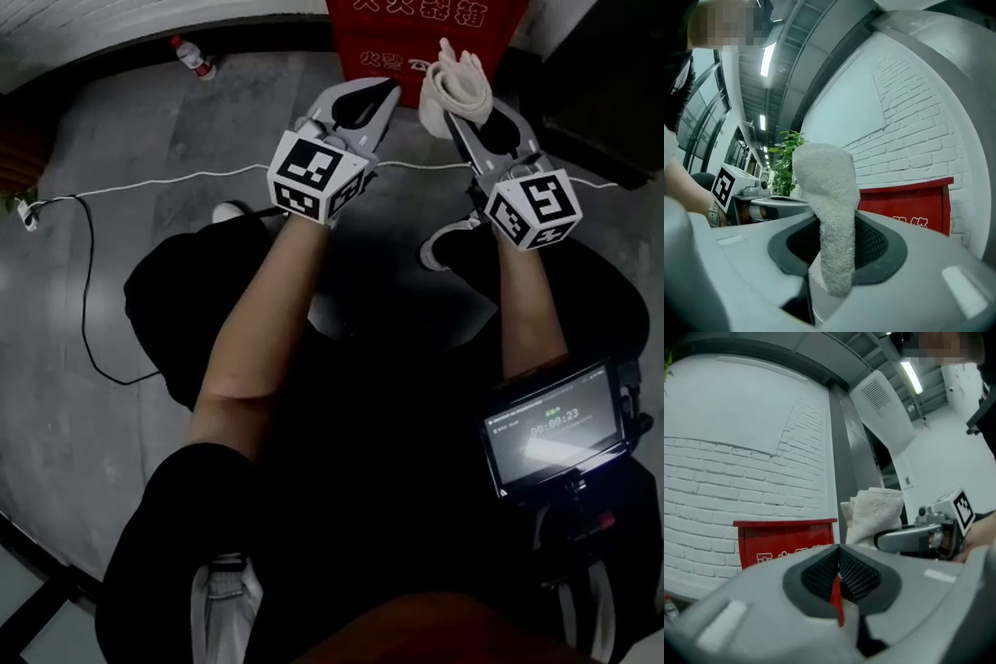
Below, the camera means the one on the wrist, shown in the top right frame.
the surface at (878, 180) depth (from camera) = 23 in.
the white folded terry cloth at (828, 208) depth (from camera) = 3 in.
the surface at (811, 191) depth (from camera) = 4 in.
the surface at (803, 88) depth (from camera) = 83 in.
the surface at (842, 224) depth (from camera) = 3 in.
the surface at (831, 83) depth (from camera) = 65 in.
